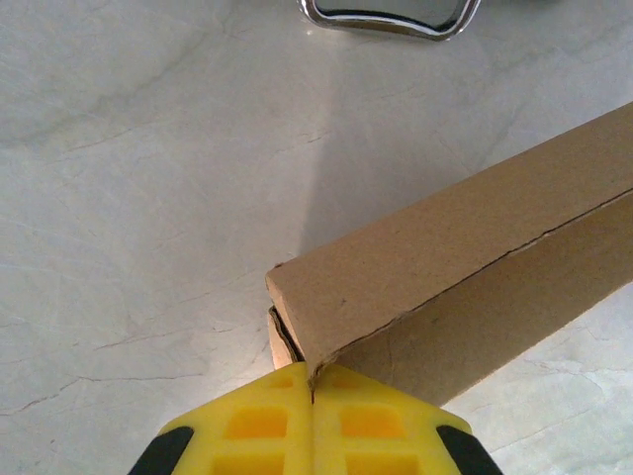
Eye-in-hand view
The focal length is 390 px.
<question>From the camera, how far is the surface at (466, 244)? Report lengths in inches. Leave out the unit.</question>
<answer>3.5</answer>
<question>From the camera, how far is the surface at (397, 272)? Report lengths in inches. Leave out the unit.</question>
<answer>3.3</answer>
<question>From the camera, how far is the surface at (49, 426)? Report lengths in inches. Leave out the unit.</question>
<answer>7.5</answer>
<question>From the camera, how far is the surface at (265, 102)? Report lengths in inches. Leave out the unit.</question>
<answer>8.2</answer>
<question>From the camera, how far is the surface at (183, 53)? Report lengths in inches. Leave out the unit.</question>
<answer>7.6</answer>
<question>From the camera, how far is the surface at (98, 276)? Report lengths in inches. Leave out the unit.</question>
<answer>7.5</answer>
